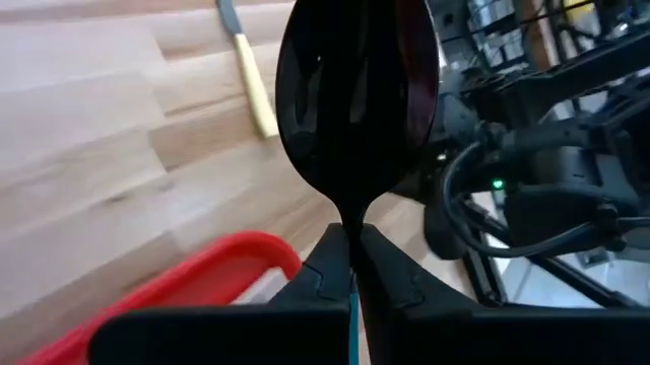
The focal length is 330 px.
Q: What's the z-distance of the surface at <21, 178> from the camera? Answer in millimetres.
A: 220 millimetres from the camera.
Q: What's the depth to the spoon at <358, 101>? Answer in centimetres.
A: Roughly 9.3 centimetres.
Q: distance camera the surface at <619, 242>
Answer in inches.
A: 8.5 inches or so.
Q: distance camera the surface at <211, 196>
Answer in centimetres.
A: Depth: 30.5 centimetres.
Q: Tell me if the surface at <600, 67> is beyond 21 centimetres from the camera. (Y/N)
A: Y
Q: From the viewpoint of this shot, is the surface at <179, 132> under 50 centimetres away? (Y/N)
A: Y
